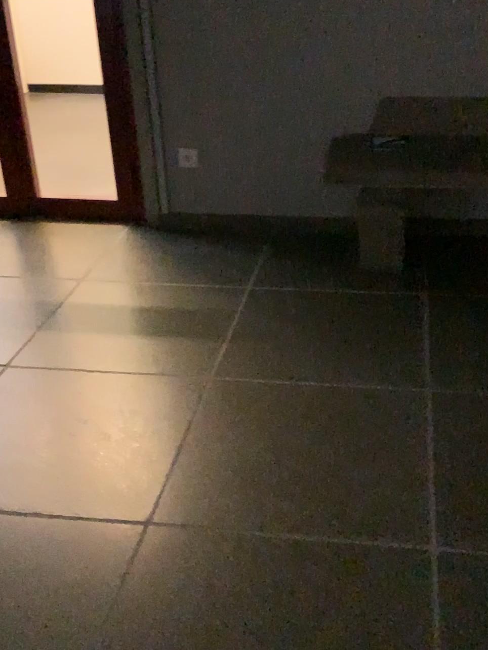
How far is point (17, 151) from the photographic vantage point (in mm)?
3832

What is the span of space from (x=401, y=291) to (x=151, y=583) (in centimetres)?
162

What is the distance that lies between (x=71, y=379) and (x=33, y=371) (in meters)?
0.15

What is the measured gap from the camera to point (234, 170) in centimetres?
363

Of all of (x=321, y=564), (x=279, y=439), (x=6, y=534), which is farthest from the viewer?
(x=279, y=439)

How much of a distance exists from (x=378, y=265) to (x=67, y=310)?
1.23 m

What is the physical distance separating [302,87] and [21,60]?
4.25 feet

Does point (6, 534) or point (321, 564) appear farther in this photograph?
point (6, 534)

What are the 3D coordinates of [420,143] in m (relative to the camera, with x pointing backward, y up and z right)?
(-3.13, 0.72, 0.70)

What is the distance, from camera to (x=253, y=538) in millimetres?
1946

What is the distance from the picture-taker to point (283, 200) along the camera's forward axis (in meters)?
3.65

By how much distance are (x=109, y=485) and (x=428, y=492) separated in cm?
83

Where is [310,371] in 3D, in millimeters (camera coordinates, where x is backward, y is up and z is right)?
(-2595, -150, 214)

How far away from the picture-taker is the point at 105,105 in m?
3.64

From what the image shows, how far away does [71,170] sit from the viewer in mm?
3908

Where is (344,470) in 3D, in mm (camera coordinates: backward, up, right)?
(-2153, -388, 269)

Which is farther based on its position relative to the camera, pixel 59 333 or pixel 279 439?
pixel 59 333

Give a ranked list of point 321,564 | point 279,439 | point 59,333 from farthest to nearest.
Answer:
point 59,333 > point 279,439 > point 321,564

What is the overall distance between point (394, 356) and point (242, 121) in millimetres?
1418

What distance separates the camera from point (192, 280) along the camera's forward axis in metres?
3.26

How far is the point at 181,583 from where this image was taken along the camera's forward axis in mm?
1828

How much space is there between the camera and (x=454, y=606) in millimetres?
1722
